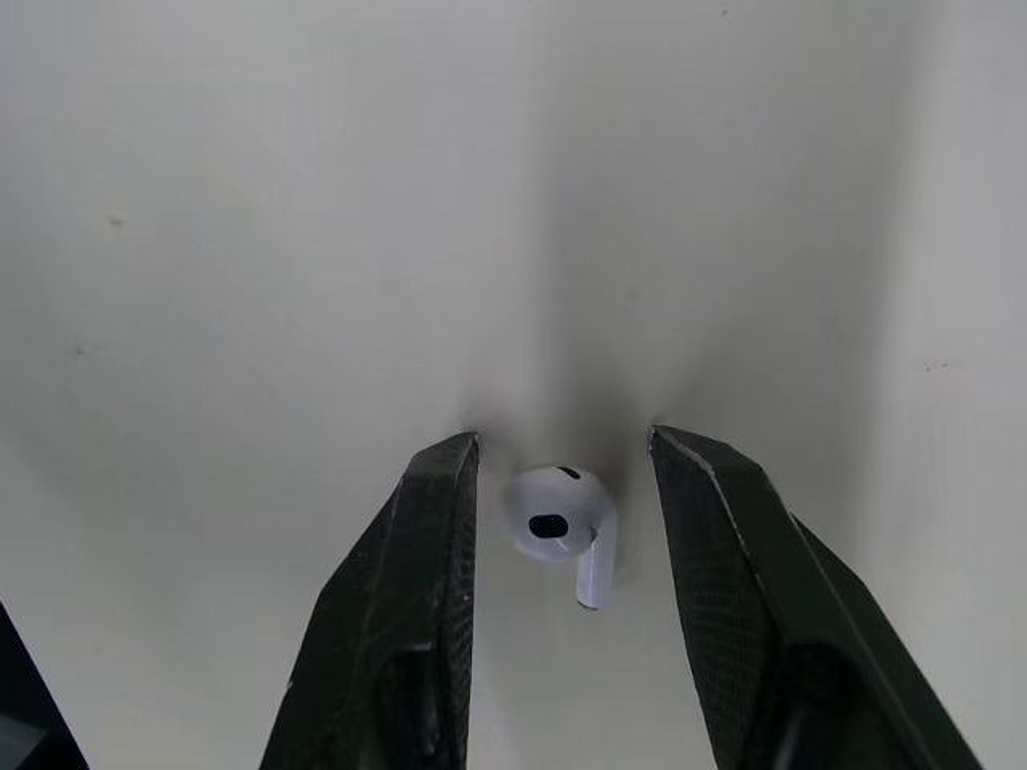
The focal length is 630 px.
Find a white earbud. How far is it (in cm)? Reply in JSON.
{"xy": [557, 506], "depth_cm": 10.4}
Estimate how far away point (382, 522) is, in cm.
7.4
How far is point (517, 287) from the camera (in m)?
0.09
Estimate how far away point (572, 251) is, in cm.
9.0
